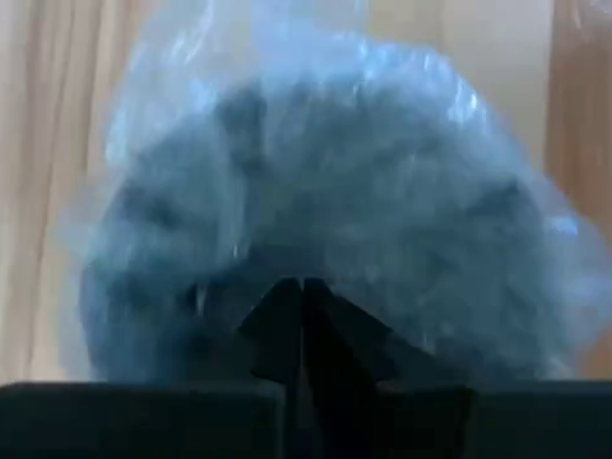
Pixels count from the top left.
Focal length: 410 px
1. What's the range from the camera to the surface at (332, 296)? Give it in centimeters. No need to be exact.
Somewhere near 9 cm.
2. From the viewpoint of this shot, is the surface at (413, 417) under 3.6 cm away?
no
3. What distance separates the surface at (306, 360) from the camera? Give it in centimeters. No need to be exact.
I'd estimate 9 cm.
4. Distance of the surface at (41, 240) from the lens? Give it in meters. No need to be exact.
I'd say 0.12 m.
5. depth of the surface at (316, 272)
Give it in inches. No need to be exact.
Depth: 4 in.
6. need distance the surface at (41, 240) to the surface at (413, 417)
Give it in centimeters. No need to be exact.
It comes to 12 cm.
